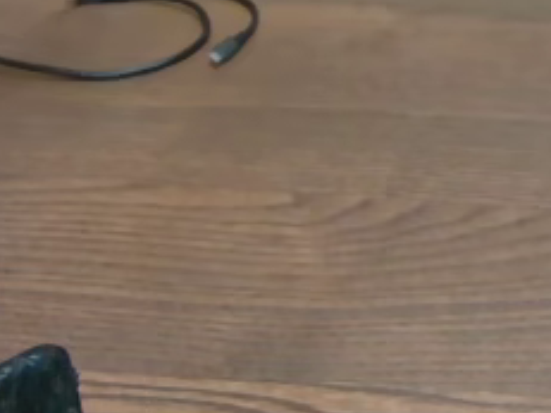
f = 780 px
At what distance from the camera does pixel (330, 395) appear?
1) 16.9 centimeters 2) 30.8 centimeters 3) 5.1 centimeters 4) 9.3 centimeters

2

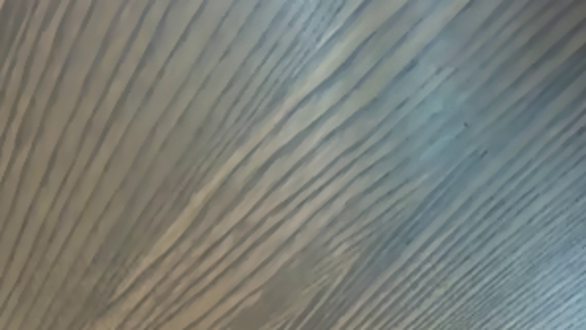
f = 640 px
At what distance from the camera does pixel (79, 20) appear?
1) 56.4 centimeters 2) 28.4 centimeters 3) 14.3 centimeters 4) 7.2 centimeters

2

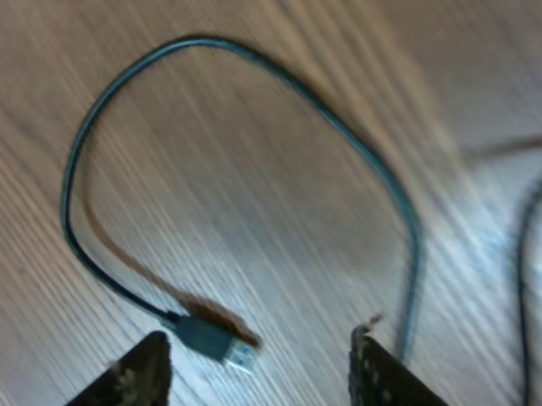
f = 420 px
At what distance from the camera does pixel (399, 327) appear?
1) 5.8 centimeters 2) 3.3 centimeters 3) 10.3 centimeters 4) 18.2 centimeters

4

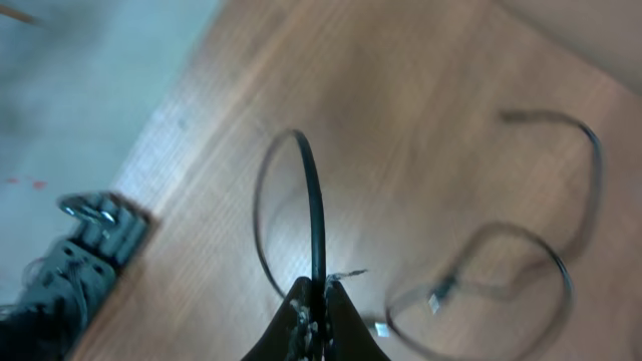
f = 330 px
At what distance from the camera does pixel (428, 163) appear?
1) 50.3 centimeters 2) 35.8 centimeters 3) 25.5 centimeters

2

